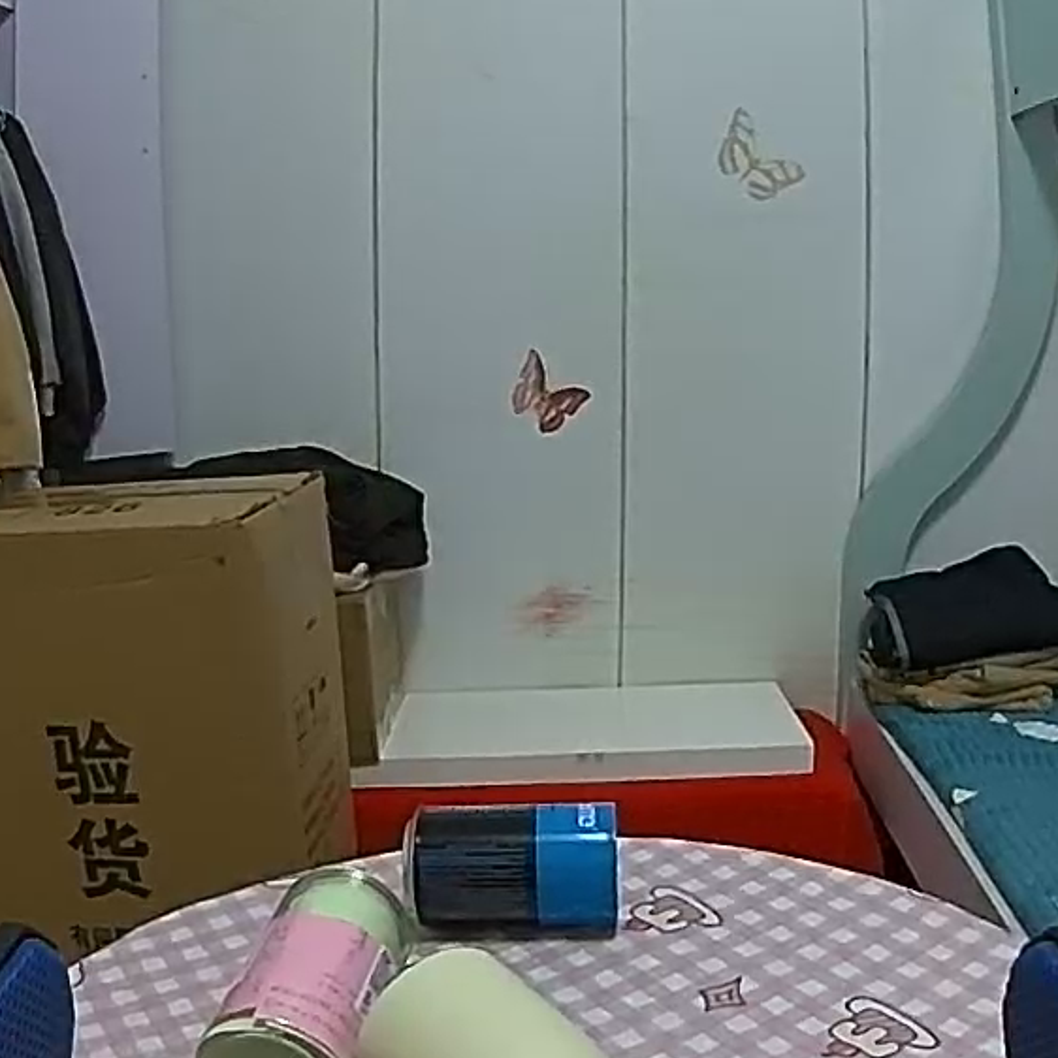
### After mirroring the image left-to-right, would the green-ended pink jar at (x=305, y=979) sit to the right or left of the blue can at (x=511, y=866)?
right

### Numbering the items starting from the image's right edge, which gets number 1, the green-ended pink jar at (x=305, y=979) or the blue can at (x=511, y=866)?
the blue can

